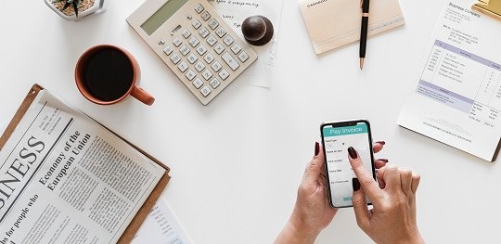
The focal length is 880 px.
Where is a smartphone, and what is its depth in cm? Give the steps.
Position in the image: (340, 157)
Edge pixels: (339, 207), (350, 120)
Size in the image = sqrt((350 - 339)^2 + (207 - 120)^2) = 88 px
Physical size ≈ 13.1 cm
Depth = focal length * physical size / size in the image = 880 * 13.1 / 88 = 131.0 cm
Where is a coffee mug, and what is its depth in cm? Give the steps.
Position in the image: (109, 75)
Edge pixels: (77, 61), (154, 98)
Size in the image = sqrt((154 - 77)^2 + (98 - 61)^2) = 85 px
Physical size ≈ 13.2 cm
Depth = focal length * physical size / size in the image = 880 * 13.2 / 85 = 136.7 cm
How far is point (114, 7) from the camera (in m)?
1.40
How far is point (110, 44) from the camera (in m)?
1.40
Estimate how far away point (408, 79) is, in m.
1.37
